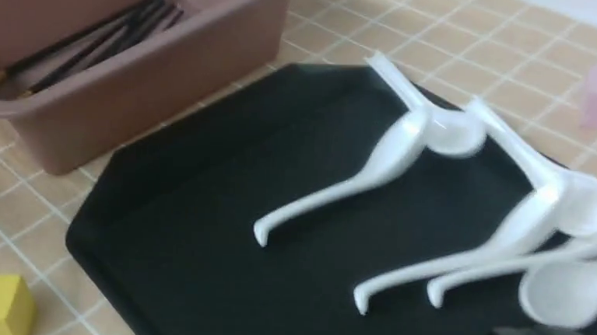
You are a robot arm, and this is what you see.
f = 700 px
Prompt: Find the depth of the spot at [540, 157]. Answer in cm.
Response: 50.7 centimeters

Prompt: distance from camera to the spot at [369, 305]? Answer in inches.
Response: 17.4 inches

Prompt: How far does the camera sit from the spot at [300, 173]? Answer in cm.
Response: 53.8 centimeters

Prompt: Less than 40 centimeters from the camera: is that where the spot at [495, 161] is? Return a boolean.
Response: false

